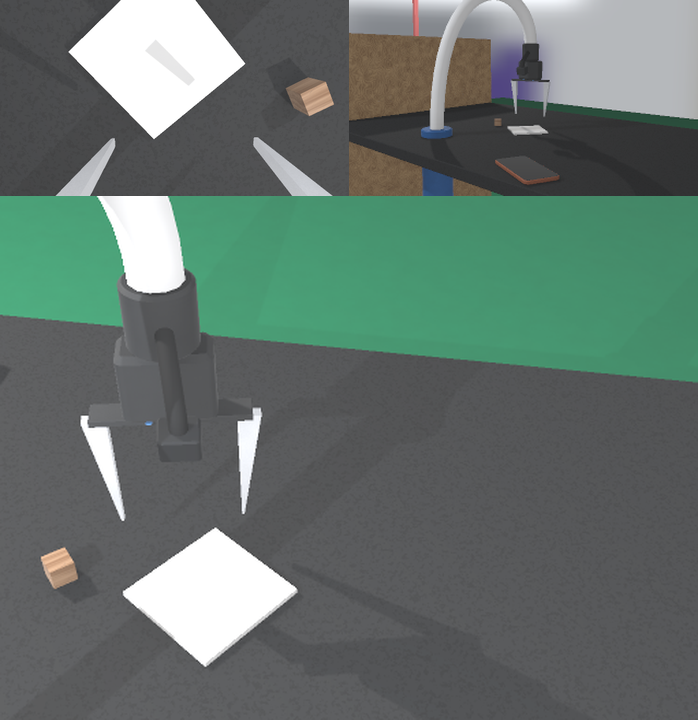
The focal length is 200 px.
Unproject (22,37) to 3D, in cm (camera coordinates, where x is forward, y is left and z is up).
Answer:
(16.5, 12.7, 5.0)

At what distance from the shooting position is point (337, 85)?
180mm

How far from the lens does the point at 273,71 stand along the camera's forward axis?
0.577 feet

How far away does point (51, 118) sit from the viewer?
184mm

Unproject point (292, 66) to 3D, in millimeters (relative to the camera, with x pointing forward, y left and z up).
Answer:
(175, -104, 28)

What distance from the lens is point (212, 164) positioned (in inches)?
7.85

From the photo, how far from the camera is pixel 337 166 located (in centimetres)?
20.2

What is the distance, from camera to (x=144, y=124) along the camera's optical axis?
0.181 meters

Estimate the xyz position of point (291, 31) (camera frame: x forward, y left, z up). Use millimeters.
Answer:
(167, -99, 57)

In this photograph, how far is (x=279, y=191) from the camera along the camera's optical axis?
20.9cm

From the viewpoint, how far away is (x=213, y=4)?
16.0 centimetres

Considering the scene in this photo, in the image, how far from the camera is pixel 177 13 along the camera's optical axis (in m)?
0.157
